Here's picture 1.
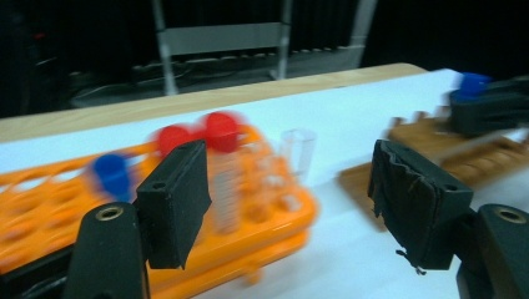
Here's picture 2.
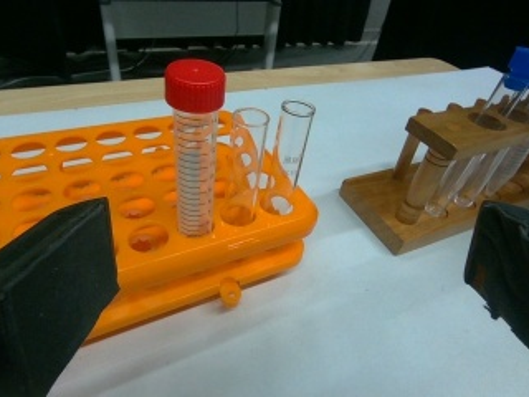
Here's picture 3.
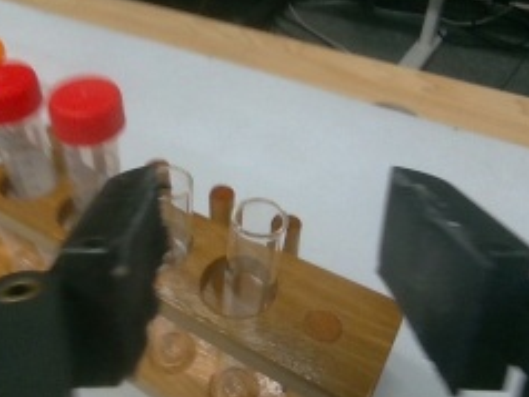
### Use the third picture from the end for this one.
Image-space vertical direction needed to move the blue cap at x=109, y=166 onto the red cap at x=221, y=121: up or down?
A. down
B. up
B

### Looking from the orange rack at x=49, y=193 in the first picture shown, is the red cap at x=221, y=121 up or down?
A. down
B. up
B

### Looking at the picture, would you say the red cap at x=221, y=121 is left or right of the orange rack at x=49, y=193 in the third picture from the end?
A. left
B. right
B

